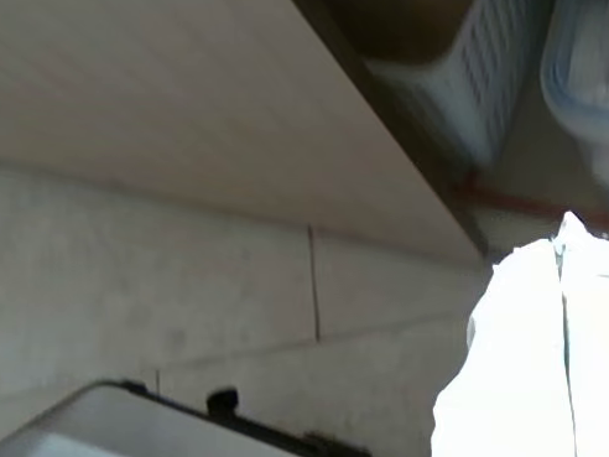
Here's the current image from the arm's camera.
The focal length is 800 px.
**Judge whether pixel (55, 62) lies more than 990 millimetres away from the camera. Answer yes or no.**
No.

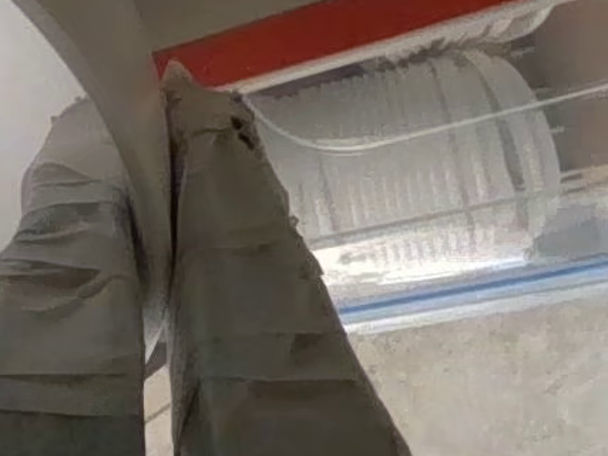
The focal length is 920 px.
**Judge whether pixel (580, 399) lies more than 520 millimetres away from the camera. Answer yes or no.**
Yes.

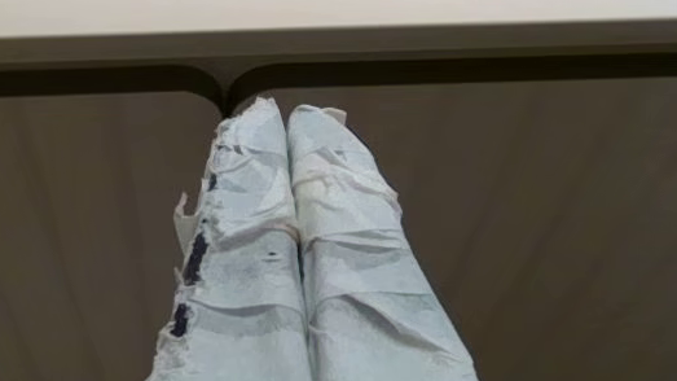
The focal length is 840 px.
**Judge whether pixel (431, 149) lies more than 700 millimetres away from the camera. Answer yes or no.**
No.

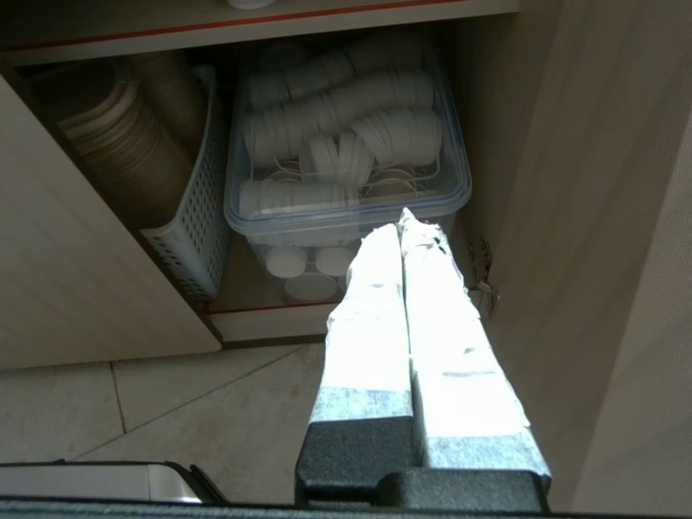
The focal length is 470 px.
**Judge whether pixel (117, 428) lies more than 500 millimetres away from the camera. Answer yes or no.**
Yes.

